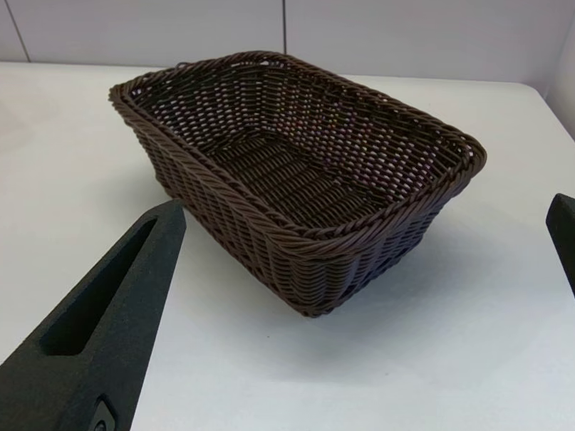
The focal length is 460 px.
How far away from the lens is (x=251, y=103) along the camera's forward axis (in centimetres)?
49.8

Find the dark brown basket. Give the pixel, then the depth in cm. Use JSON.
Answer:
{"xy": [300, 171], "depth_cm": 45.7}

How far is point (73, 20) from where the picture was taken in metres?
0.678

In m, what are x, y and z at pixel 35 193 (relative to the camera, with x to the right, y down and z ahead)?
(-0.239, -0.021, 0.459)

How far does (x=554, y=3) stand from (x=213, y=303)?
1.902 ft

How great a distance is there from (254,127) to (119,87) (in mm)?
148

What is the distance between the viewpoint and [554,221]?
11.3cm

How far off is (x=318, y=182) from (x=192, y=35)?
358 mm

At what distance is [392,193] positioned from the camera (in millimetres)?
400

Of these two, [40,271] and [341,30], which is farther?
[341,30]

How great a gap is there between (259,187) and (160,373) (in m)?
0.200

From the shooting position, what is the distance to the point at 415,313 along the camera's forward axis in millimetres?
322

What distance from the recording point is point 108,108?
60.6cm

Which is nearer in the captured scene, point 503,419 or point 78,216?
point 503,419

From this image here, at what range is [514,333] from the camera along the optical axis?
30.3 cm

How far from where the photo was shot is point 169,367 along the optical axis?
29.6cm

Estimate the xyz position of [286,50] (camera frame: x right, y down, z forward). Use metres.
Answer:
(0.000, -0.235, 0.666)
